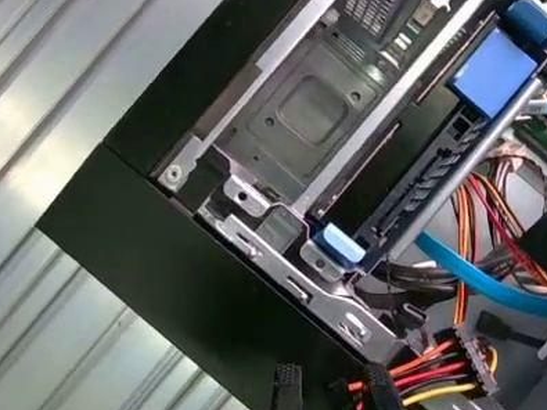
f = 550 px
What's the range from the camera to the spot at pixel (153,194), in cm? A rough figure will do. The depth is 18 cm.
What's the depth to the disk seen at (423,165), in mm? That's 198 mm.
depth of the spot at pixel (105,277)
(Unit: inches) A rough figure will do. 7 in or so.
